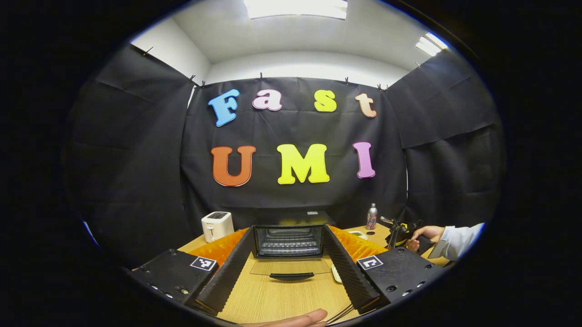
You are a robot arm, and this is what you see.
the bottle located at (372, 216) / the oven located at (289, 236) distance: 468mm.
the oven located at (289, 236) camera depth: 627mm.
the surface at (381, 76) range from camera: 1069mm.
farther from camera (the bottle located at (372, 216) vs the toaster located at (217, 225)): The bottle.
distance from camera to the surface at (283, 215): 608mm.
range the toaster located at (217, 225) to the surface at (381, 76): 2048mm.
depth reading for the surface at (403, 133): 904mm.
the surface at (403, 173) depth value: 885mm.
